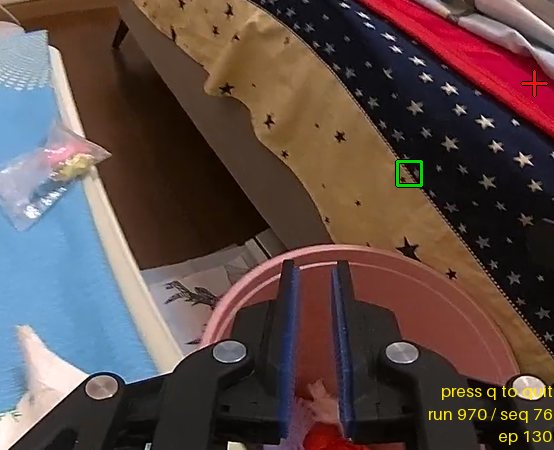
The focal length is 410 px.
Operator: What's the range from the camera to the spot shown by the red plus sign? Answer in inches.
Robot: roughly 11.5 inches
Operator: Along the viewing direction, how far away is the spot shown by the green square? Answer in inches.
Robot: roughly 13.4 inches
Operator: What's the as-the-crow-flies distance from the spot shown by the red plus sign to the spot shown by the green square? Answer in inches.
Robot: roughly 5.5 inches
